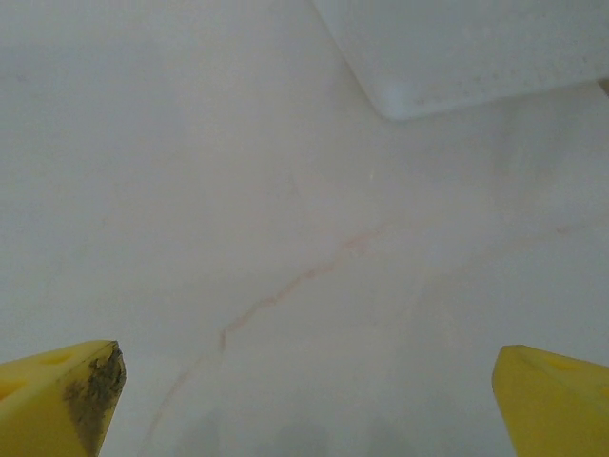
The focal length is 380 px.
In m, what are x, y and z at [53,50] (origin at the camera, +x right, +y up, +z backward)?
(-0.182, 0.130, -0.270)

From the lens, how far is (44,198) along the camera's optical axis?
20.1cm

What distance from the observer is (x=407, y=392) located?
15.7 centimetres

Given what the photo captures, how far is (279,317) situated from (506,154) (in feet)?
0.566

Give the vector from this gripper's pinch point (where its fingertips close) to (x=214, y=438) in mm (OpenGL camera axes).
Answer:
(-36, -49, -52)

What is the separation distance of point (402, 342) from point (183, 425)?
0.324ft

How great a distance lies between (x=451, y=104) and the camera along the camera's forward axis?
0.222m

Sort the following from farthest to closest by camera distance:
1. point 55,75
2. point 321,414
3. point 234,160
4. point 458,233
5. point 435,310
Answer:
point 55,75 → point 234,160 → point 458,233 → point 435,310 → point 321,414

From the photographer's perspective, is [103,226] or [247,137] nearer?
[103,226]

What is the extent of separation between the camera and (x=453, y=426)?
0.496ft

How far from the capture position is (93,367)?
0.083 m

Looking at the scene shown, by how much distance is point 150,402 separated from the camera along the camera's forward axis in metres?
0.151

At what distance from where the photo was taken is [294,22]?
29.8 cm

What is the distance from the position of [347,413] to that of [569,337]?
0.110m

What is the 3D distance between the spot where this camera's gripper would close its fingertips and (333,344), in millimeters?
76

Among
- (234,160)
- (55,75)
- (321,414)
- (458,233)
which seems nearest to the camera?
(321,414)

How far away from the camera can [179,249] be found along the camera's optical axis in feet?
0.619

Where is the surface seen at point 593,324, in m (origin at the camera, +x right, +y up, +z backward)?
(0.138, -0.045, -0.176)

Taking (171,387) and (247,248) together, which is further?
(247,248)

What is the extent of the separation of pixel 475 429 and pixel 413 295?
0.197ft

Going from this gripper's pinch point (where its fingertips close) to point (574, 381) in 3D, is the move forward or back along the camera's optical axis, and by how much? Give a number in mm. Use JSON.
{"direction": "back", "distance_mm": 22}

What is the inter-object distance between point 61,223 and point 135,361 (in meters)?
0.088

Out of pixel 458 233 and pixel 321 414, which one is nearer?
pixel 321 414

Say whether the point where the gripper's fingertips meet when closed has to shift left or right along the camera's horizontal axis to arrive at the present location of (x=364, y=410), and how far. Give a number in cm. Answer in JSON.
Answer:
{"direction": "right", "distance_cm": 2.4}

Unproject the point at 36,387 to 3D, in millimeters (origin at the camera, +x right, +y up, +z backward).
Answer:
(-49, -29, -68)

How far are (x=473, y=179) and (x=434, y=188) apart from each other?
0.026 meters

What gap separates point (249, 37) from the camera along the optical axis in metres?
0.285
